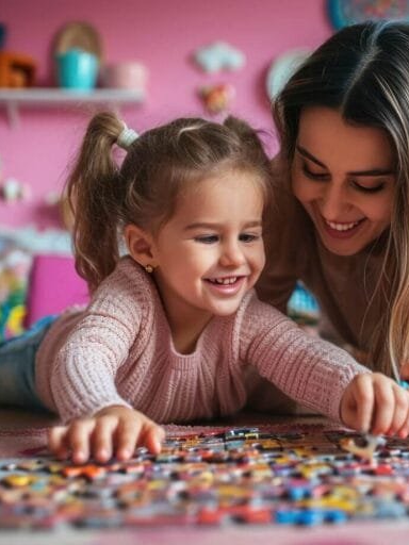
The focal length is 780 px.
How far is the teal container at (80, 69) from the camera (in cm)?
327.7
